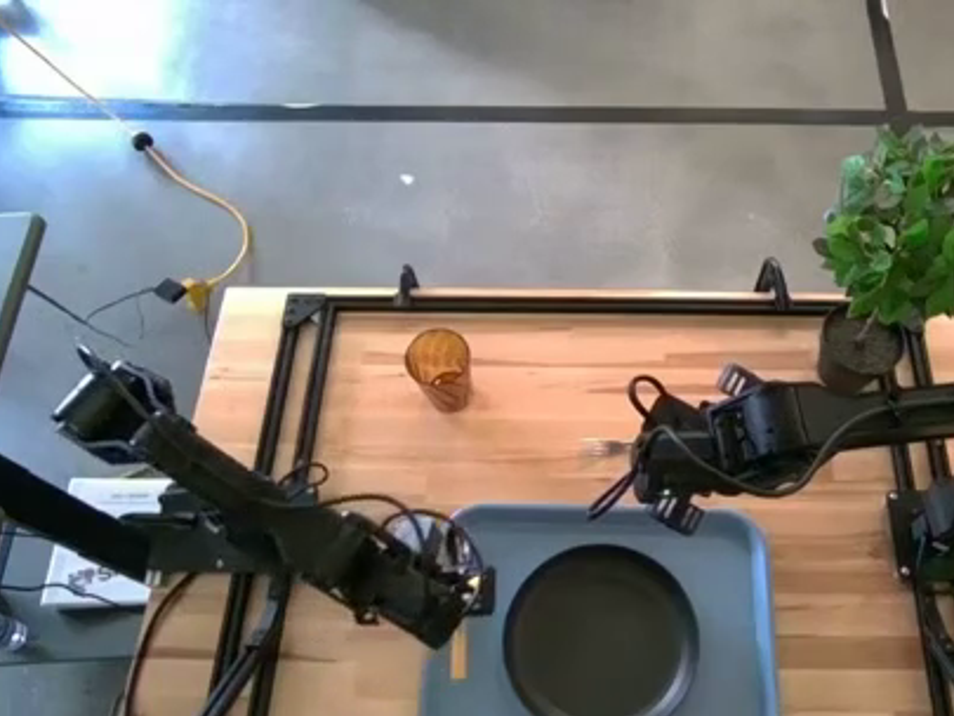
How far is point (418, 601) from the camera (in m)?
0.714
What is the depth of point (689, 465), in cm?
65.0
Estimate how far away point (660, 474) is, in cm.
64.6
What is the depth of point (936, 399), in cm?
62.4
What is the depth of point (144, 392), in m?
0.702
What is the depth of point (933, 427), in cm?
61.4
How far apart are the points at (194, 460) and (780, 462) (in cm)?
51.1
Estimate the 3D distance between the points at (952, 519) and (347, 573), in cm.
68.1
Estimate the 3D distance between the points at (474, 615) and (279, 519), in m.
0.243
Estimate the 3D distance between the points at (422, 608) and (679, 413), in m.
0.312
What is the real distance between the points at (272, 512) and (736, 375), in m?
0.471
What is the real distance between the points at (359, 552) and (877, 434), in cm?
48.4
